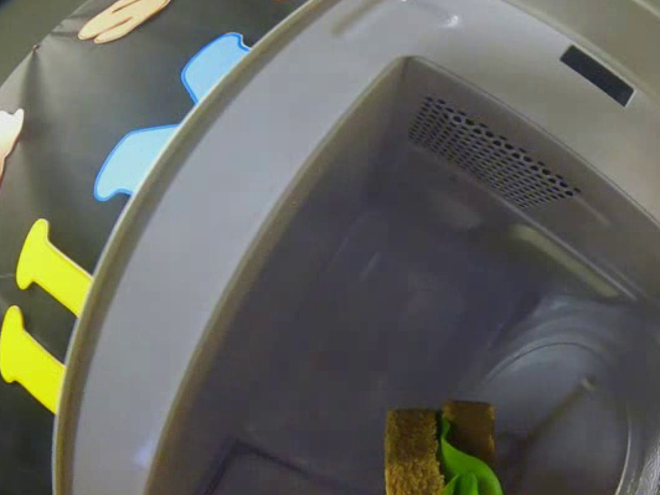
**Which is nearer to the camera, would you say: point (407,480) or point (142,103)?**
point (407,480)

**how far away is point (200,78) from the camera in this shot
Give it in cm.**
57.5 cm

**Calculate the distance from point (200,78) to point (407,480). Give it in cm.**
66.4 cm

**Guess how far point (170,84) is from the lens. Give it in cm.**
58.3 cm

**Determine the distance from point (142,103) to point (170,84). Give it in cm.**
5.7 cm

